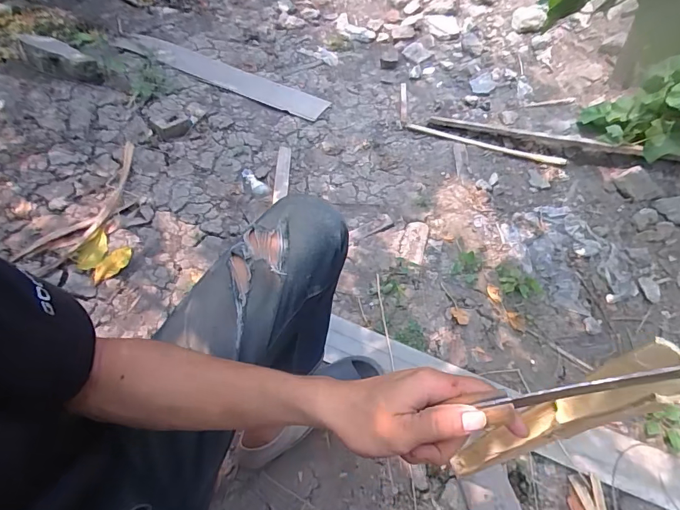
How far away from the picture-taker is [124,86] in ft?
4.384

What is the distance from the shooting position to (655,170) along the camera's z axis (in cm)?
122.2

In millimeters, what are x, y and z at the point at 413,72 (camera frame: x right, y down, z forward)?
(264, -656, 1500)

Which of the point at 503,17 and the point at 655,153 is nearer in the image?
the point at 655,153

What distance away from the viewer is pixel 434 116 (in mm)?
1397

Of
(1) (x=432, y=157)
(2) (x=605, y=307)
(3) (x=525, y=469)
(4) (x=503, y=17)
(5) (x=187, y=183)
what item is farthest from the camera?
(4) (x=503, y=17)

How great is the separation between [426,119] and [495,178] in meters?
0.311

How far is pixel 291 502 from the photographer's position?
0.769 meters

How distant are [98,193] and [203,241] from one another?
31.2cm

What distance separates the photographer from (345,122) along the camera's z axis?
1.365 m

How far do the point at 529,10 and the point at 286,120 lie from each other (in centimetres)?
101.6

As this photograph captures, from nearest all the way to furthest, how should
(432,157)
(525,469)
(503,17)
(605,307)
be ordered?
(525,469)
(605,307)
(432,157)
(503,17)

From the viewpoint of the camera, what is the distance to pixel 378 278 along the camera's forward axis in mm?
1047

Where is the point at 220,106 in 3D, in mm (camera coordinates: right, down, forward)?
(-382, -475, 1336)

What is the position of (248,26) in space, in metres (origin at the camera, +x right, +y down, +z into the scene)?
(-0.351, -0.875, 1.599)

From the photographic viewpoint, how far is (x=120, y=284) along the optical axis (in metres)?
0.968

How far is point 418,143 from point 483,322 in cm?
62.2

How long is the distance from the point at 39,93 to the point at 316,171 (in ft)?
2.887

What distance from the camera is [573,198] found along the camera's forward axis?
1235mm

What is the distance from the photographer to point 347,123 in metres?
1.366

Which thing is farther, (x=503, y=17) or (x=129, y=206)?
(x=503, y=17)

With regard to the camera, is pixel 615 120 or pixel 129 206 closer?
pixel 129 206

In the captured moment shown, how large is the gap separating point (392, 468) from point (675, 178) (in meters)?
1.131
